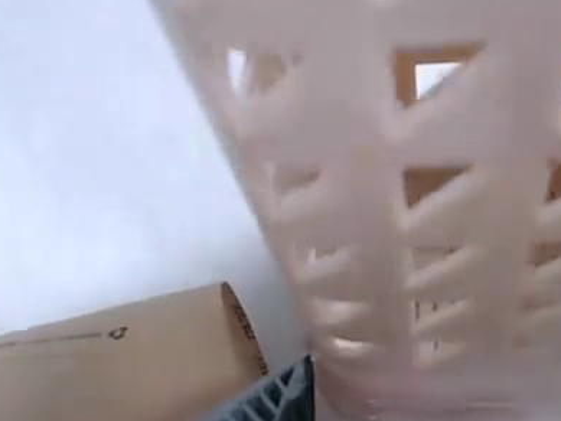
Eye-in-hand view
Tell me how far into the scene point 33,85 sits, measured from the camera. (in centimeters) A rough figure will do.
22 cm
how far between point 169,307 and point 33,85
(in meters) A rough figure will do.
0.11 m
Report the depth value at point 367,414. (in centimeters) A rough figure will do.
16 cm
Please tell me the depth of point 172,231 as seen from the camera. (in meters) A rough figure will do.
0.19 m
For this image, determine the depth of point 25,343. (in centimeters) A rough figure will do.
13 cm
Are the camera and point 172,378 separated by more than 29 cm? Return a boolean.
False
